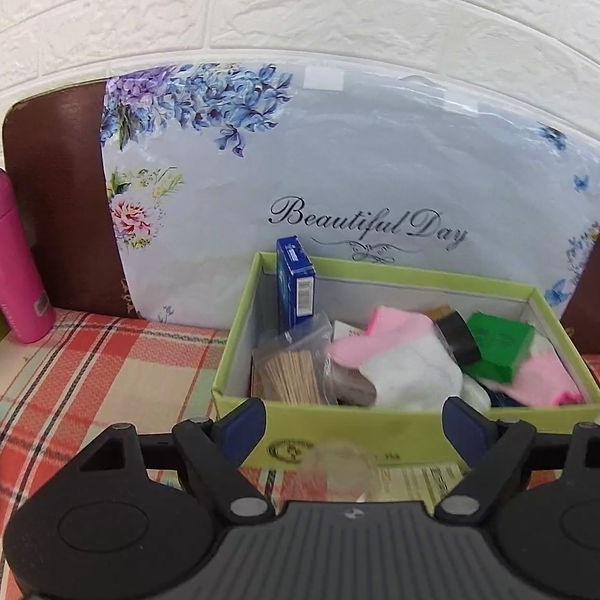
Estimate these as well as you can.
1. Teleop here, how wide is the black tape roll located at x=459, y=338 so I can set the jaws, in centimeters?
about 2.2 cm
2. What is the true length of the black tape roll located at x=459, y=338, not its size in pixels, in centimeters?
about 4.3 cm
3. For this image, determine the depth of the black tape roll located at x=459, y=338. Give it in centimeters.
about 25.5 cm
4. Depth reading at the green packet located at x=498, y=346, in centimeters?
about 26.9 cm
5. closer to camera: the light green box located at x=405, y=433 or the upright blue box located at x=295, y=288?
the light green box
